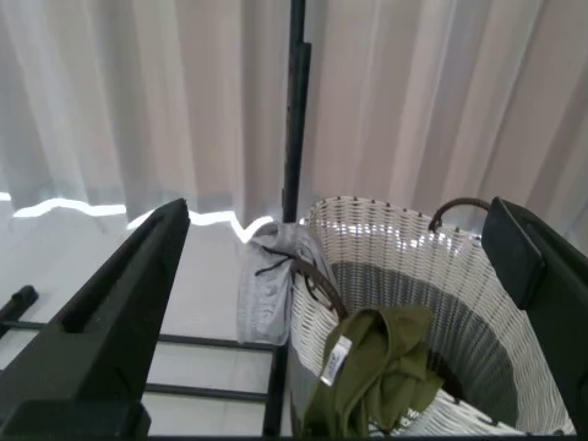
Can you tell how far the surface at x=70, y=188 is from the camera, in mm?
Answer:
1459
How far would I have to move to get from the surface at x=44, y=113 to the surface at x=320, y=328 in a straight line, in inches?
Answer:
49.4
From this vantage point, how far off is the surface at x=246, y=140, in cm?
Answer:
126.5
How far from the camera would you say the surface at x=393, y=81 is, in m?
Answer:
1.174
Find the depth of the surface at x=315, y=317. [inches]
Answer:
21.6
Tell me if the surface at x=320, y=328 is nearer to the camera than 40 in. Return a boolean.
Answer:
true
